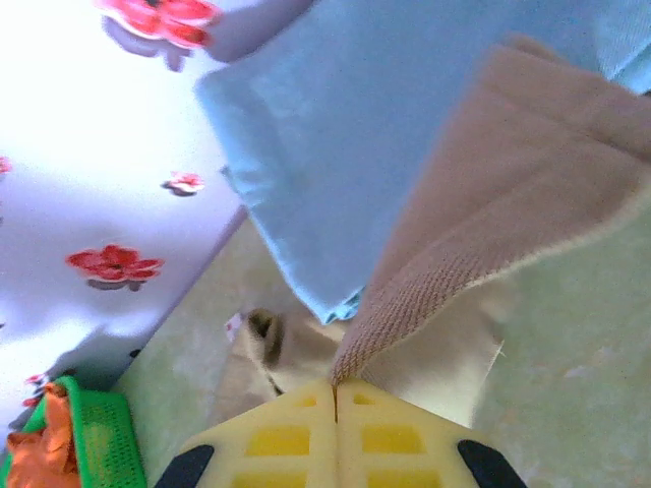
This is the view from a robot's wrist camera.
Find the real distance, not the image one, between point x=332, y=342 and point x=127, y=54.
I get 32.8cm.

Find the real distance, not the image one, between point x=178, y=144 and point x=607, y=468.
I get 46.8cm.

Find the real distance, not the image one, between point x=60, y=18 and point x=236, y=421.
I get 37.5cm.

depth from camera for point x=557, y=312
Depth: 29.0cm.

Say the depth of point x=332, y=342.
That's 39.9cm.

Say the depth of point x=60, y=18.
The depth is 31.1cm.

